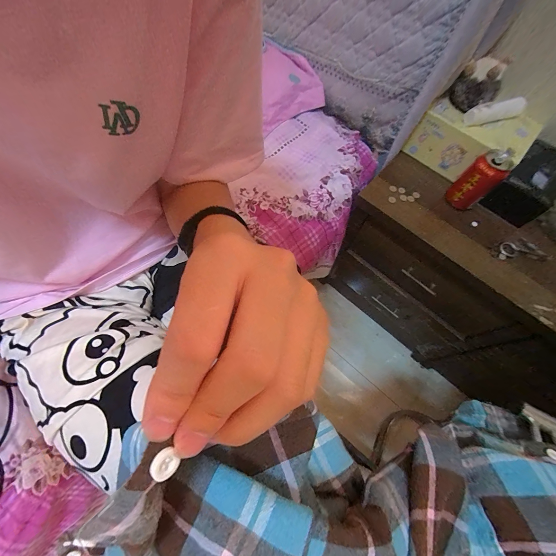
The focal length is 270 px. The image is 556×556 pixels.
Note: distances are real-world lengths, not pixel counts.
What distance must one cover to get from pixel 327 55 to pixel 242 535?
0.82 metres

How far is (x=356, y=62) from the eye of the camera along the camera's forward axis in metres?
0.58

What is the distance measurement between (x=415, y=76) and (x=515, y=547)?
2.292 feet

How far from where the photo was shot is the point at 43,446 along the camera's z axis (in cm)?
39.3

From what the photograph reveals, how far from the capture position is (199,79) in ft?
0.70

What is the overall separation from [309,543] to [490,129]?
721mm

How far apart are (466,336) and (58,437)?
78.6 cm

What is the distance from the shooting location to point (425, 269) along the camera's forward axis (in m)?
0.62

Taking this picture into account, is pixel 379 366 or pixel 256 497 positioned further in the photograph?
pixel 379 366

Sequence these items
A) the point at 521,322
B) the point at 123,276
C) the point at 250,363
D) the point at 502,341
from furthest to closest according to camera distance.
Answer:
the point at 502,341 → the point at 521,322 → the point at 123,276 → the point at 250,363

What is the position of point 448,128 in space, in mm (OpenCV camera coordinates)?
(335, -294, 531)

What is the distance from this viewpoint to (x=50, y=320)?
30.9 cm

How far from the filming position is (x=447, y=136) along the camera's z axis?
21.33 inches

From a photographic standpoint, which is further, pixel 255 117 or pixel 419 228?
pixel 419 228

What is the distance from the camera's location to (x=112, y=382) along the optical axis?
261mm

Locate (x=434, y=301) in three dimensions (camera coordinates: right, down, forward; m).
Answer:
(0.392, 0.059, 0.678)

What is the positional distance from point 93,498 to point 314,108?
0.93 meters

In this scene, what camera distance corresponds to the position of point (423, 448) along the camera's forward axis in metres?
0.28

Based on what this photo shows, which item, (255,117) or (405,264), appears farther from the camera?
(405,264)

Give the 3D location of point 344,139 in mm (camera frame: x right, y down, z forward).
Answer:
(158, -333, 647)

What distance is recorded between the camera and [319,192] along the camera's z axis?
1.987 ft

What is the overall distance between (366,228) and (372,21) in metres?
0.40

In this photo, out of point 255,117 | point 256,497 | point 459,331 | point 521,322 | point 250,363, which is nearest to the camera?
point 250,363
